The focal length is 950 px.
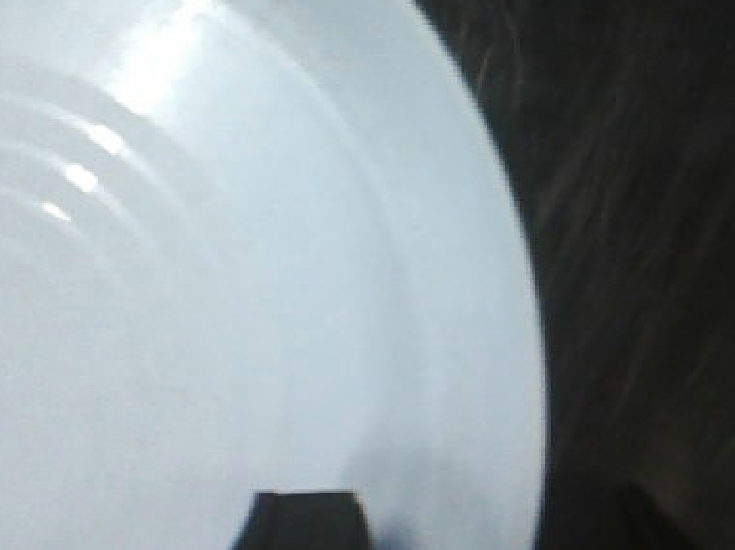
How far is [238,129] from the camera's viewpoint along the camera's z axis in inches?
6.55

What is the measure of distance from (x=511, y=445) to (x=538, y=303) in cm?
3.9

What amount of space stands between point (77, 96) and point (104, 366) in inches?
1.87

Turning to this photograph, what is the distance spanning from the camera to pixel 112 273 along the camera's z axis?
6.68 inches

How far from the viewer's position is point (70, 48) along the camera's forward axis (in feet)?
0.562

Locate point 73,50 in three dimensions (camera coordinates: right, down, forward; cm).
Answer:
(-5.0, -3.9, 17.1)

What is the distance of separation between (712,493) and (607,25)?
81 millimetres

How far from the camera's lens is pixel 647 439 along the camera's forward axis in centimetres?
14.9

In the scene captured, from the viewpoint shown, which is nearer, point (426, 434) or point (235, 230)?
point (426, 434)

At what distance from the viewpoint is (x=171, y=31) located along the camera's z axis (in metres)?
0.168

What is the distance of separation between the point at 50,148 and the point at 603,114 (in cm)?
9.6

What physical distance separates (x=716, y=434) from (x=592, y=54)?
67 millimetres

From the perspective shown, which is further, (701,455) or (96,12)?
(96,12)

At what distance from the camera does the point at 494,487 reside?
122mm

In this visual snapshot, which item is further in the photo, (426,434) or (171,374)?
(171,374)

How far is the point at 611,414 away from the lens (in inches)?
5.94

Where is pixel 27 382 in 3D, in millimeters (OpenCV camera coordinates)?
(-58, 19, 170)

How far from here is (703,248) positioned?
0.506 feet

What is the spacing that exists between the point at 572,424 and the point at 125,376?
0.076m

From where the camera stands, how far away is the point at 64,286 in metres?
0.171

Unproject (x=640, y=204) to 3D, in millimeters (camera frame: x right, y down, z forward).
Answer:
(45, -12, 157)
